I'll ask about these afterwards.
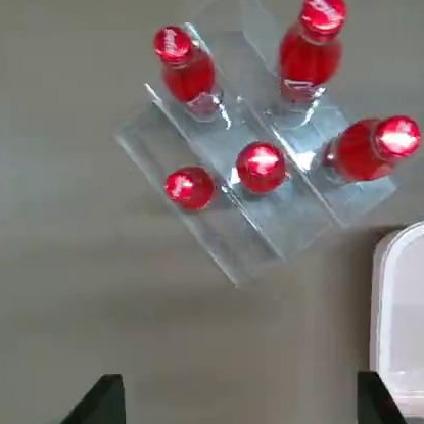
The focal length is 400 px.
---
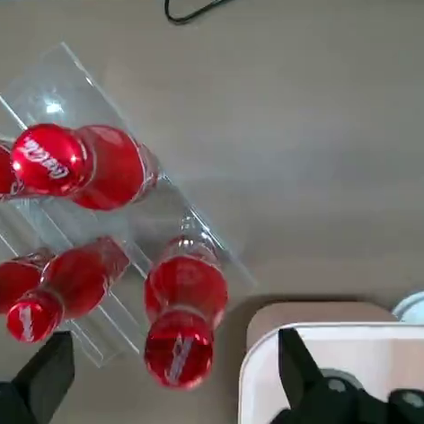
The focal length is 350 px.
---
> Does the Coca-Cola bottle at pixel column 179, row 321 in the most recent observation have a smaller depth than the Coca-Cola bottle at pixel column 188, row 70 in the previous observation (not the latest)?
Yep
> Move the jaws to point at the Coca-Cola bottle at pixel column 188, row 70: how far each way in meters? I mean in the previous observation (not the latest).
Left: 0.059 m / up: 0.175 m
